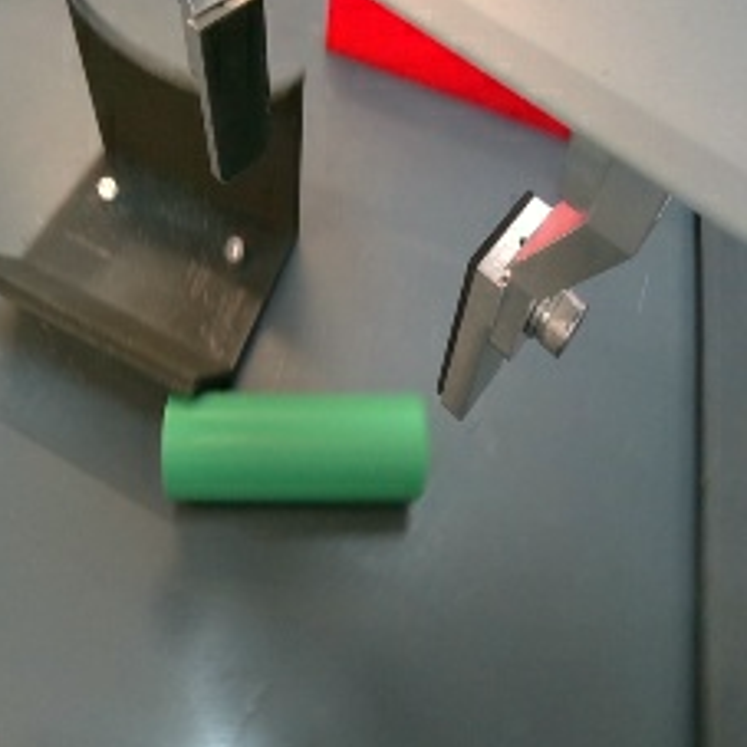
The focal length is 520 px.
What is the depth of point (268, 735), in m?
0.177
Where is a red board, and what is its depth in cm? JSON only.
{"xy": [363, 27], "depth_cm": 33.7}
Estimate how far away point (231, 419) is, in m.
0.193
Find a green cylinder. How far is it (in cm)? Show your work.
Position in the image: (215, 445)
Edges: (162, 447), (426, 447)
Apparent span = 426 - 162 = 264 px
Actual span ≈ 9.8 cm
Depth = focal length × actual span / apparent span = 520 × 9.8 / 264 = 19.3 cm
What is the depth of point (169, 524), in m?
0.207
